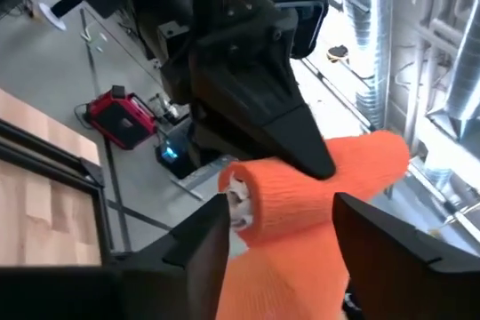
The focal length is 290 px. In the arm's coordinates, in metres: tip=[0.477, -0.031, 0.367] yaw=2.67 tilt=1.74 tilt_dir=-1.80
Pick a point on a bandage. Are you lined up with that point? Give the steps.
Bandage: pixel (315, 196)
Where the gripper would land if lowered straight down: (268, 213)
Gap right in the image ≈ 0.008 m
Gap up in the image ≈ 0.014 m
Image right, in the arm's axes = (cos(yaw), sin(yaw)) = (cos(2.67), sin(2.67)) = (-0.891, 0.454)
Image up, in the arm's axes = (-sin(yaw), cos(yaw)) = (-0.454, -0.891)
Move = gap right × image right + gap up × image up = 0.008 × (-0.891, 0.454) + 0.014 × (-0.454, -0.891) = (-0.013, -0.009) m
New position = tip + move = (0.477, -0.031) + (-0.013, -0.009) = (0.464, -0.040) m
Length of the move = √((-0.013)² + (-0.009)²) = 0.016 m
Lined up (within 0.02 m)? 0.016 < 0.02, so yes
